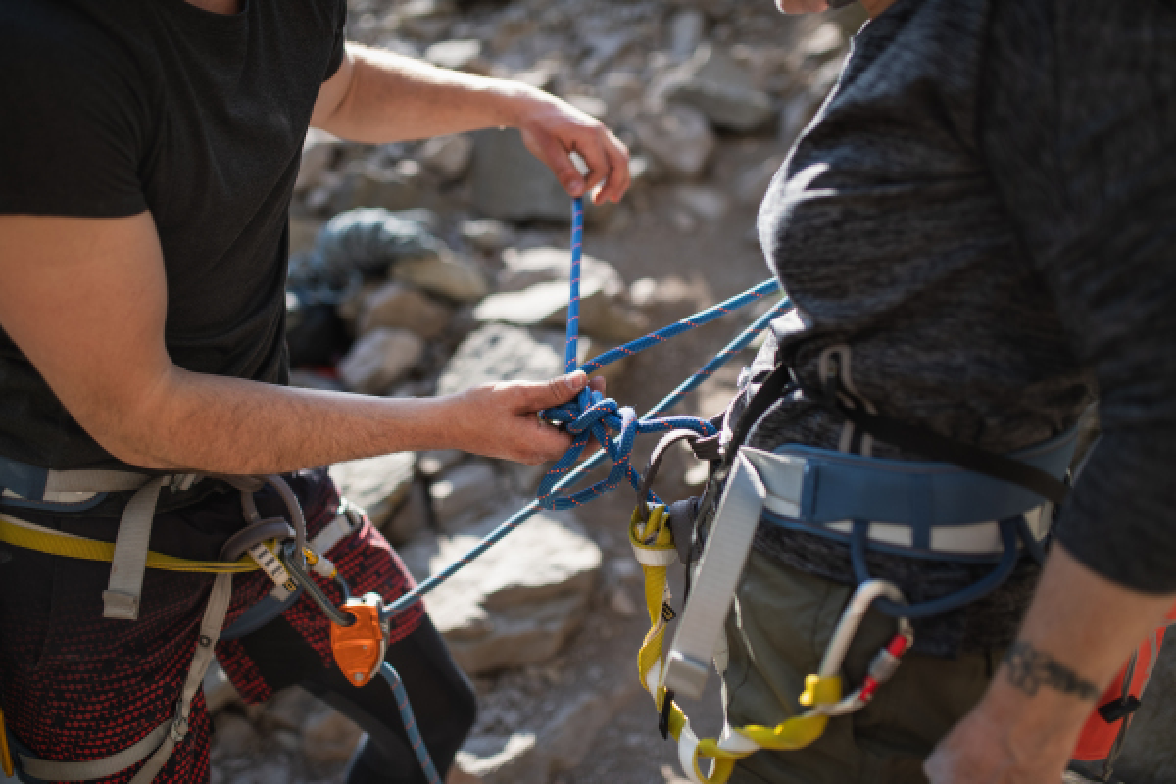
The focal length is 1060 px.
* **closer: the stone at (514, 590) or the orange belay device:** orange belay device
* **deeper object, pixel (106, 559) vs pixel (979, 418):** pixel (106, 559)
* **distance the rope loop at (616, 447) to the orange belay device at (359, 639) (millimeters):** 293
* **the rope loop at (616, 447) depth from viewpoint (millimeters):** 770
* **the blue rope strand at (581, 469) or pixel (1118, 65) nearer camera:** pixel (1118, 65)
